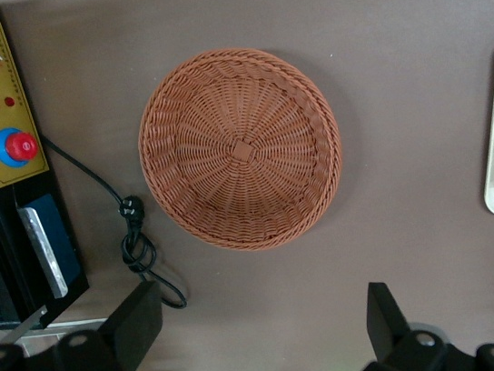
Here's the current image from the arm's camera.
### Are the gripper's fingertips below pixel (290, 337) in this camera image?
No.

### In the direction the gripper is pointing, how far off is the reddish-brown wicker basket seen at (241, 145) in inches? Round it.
15 in from the fingertips.

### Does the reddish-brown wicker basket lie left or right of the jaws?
That's left.

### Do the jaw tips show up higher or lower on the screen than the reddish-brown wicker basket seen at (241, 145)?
The jaw tips are lower in the picture.

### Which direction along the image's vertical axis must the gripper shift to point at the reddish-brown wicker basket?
The gripper should go up.

